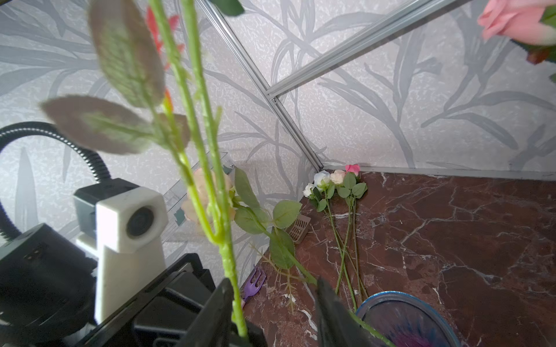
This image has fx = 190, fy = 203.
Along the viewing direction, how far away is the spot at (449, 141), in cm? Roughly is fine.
49
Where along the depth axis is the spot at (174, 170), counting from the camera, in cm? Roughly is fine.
65
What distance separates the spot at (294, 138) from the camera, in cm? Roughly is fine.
88
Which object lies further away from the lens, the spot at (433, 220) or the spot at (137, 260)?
spot at (433, 220)
